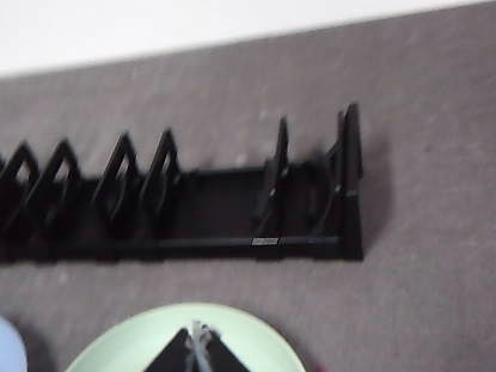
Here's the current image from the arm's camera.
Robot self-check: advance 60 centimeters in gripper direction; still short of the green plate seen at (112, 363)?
No
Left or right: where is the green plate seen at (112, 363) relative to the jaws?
It's left for the green plate seen at (112, 363).
